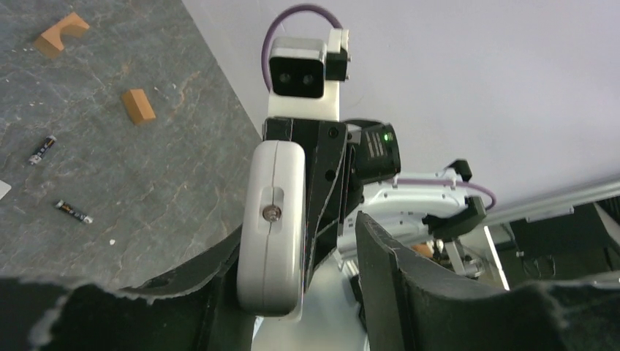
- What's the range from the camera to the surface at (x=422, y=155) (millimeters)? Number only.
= 794
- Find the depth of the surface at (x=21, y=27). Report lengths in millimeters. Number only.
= 402
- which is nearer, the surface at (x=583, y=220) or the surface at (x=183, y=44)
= surface at (x=183, y=44)
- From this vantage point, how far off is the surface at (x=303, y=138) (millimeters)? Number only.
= 246
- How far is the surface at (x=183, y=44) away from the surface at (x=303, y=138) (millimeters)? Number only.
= 561
